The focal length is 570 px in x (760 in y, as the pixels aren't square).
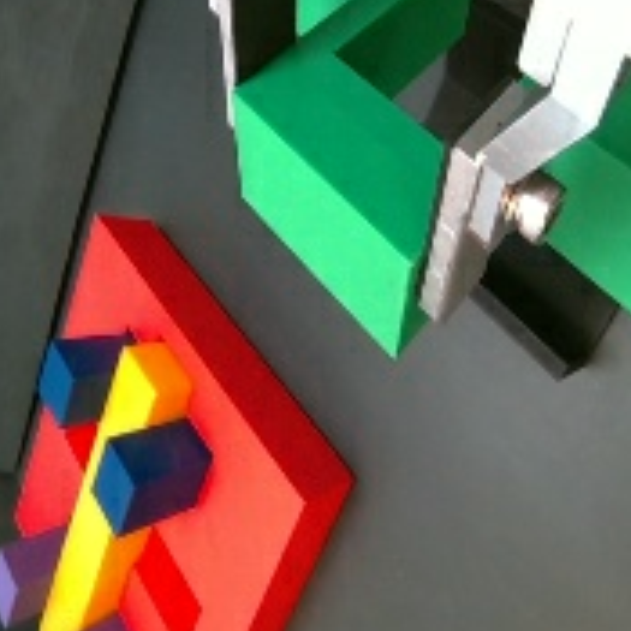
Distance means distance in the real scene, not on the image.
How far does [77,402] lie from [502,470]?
249 mm

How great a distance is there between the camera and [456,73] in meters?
0.29

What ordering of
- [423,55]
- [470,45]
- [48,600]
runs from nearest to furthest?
1. [423,55]
2. [470,45]
3. [48,600]

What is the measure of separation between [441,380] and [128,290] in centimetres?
21.8

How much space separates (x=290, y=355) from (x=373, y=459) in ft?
0.25

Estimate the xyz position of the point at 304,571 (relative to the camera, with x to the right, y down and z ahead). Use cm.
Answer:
(-0.7, 12.0, 35.6)

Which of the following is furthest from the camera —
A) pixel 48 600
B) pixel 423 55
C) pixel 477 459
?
pixel 48 600

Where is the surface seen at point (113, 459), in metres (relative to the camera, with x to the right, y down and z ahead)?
(-0.112, 0.060, 0.312)

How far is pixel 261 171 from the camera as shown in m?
0.17

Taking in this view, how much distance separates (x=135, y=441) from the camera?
0.32 m

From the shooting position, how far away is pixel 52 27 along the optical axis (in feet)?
1.48

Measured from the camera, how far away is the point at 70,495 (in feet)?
1.44

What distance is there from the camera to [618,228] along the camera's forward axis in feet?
0.52

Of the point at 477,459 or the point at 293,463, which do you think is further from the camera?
the point at 293,463

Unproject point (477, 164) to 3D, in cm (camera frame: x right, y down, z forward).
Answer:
(3.2, -2.3, 11.2)

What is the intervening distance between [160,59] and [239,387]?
0.739ft

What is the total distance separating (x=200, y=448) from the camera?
13.54 inches

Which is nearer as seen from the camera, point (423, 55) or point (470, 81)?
point (423, 55)

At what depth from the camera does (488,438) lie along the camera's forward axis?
0.30m

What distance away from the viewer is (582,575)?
273mm

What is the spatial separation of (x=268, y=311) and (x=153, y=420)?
0.09 metres

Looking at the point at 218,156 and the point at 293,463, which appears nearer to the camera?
the point at 293,463
